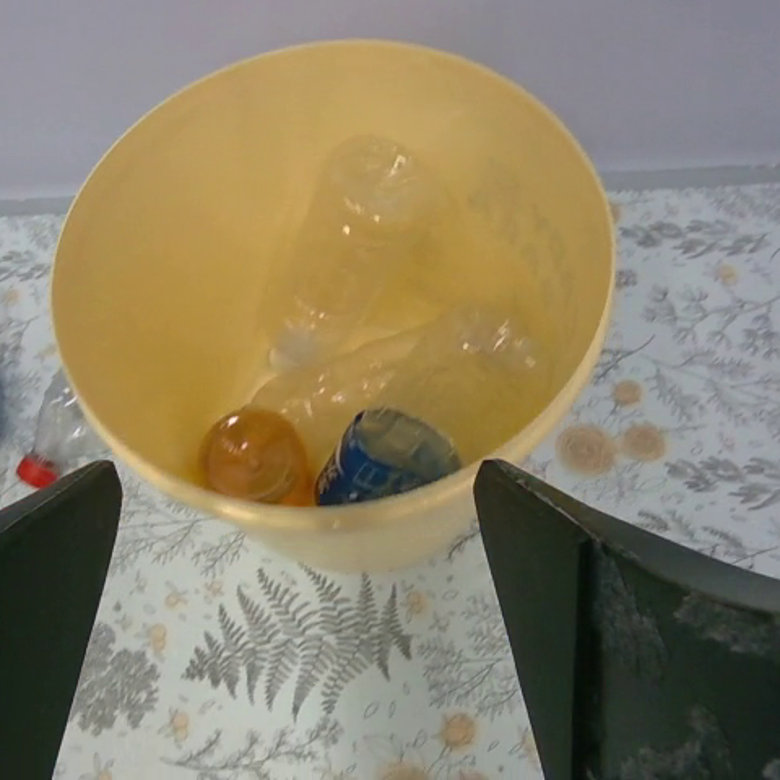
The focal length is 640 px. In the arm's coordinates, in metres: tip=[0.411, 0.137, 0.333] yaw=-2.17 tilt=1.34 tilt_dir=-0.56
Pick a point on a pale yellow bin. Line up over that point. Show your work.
Pale yellow bin: at (181, 218)
Where the gripper would land: (381, 633)
Gap right in the image: about -0.083 m
Gap up in the image: about 0.194 m
Image right, in the arm's axes = (cos(yaw), sin(yaw)) = (cos(-2.17), sin(-2.17)) = (-0.564, -0.826)
Image up, in the arm's axes = (-sin(yaw), cos(yaw)) = (0.826, -0.564)
Move = gap right * image right + gap up * image up = -0.083 * (-0.564, -0.826) + 0.194 * (0.826, -0.564) = (0.207, -0.041) m
Target = tip + move = (0.411, 0.137) + (0.207, -0.041) = (0.618, 0.096) m
Distance to move = sqrt(0.207^2 + (-0.041)^2) = 0.211 m
Lined up to begin with (within 0.02 m)? 0.211 >= 0.02, so no
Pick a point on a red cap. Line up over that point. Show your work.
Red cap: at (36, 470)
Where the gripper would land: (381, 633)
Gap right in the image: about -0.253 m
Gap up in the image: about 0.120 m
Image right, in the arm's axes = (cos(yaw), sin(yaw)) = (cos(-2.17), sin(-2.17)) = (-0.564, -0.826)
Image up, in the arm's axes = (-sin(yaw), cos(yaw)) = (0.826, -0.564)
Move = gap right * image right + gap up * image up = -0.253 * (-0.564, -0.826) + 0.120 * (0.826, -0.564) = (0.242, 0.141) m
Target = tip + move = (0.411, 0.137) + (0.242, 0.141) = (0.653, 0.278) m
Distance to move = sqrt(0.242^2 + 0.141^2) = 0.280 m
Lined up to begin with (within 0.02 m)? 0.280 >= 0.02, so no
